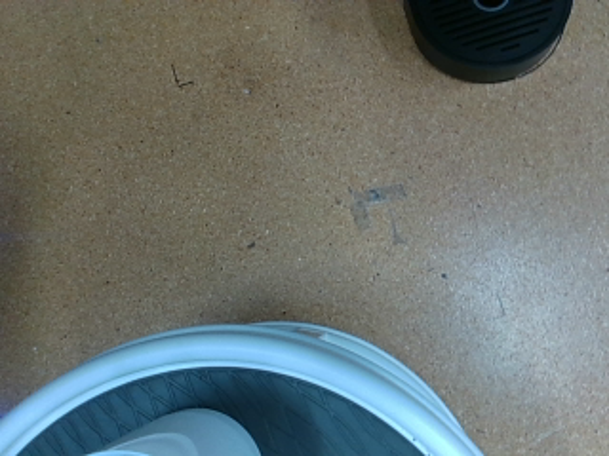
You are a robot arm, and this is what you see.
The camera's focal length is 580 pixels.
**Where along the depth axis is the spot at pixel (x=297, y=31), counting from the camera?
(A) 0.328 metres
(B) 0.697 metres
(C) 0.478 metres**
C

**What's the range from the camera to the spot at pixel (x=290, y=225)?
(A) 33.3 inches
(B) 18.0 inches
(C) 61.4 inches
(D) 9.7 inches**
B

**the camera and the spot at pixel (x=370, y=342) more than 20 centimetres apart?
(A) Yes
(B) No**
A

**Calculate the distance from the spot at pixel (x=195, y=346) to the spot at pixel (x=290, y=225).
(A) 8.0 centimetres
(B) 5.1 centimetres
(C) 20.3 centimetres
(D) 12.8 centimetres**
C

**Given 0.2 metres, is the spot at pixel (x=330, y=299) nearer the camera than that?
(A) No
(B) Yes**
A

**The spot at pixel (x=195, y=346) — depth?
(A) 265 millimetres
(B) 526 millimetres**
A

